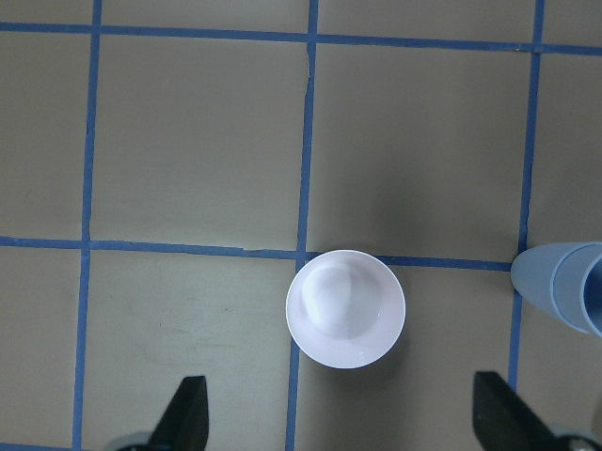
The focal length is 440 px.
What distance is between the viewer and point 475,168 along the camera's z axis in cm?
47.3

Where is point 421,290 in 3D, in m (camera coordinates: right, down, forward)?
(0.129, 0.069, 0.477)

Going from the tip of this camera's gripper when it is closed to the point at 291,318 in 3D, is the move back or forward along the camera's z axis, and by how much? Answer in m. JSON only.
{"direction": "forward", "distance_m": 0.283}

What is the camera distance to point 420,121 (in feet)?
1.552

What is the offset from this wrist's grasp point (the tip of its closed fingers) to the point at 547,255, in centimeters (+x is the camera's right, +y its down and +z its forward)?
(21.2, -3.2, 23.9)

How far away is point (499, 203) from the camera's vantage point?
18.62 inches

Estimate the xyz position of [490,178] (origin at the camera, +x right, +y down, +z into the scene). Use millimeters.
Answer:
(203, -52, 473)

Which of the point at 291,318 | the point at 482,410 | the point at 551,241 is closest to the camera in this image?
the point at 482,410

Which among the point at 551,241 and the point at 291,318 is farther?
the point at 551,241

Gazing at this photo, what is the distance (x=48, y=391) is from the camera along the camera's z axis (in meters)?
0.489

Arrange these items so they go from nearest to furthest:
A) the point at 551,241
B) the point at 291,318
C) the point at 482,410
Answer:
the point at 482,410 → the point at 291,318 → the point at 551,241

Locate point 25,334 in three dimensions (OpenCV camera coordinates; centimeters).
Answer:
(-31.1, 12.0, 48.8)

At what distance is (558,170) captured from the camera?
1.544 feet

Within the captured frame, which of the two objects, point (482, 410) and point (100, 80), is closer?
point (482, 410)

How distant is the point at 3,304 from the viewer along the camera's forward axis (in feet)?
1.600

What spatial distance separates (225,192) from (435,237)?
23.6cm

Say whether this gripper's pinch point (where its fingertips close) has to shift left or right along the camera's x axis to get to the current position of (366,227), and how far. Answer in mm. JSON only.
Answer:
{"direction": "right", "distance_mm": 56}

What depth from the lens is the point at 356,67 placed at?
18.65 inches

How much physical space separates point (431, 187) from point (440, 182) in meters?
0.011

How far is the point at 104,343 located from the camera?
486 mm

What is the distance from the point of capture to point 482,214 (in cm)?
47.4

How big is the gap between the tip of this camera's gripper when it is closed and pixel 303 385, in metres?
0.343

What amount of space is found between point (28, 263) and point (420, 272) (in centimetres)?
43.5

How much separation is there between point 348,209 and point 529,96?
0.230 metres

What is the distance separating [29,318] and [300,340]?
30.8cm

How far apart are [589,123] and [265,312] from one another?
1.333ft
